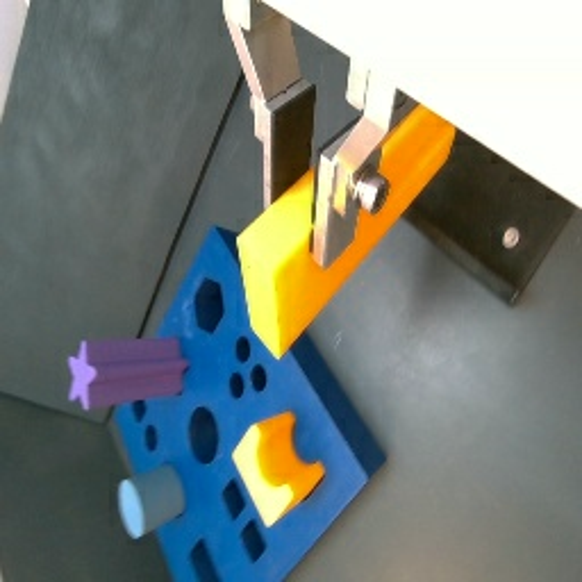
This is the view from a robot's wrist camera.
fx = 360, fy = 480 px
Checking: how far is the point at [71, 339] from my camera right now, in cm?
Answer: roughly 47.4 cm
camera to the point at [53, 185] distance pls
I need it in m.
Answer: roughly 0.411 m
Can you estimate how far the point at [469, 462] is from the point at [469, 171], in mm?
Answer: roughly 169 mm
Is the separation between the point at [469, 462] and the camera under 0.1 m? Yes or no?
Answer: no
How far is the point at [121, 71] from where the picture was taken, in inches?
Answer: roughly 15.1 in
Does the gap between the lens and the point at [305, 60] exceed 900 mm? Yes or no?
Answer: no
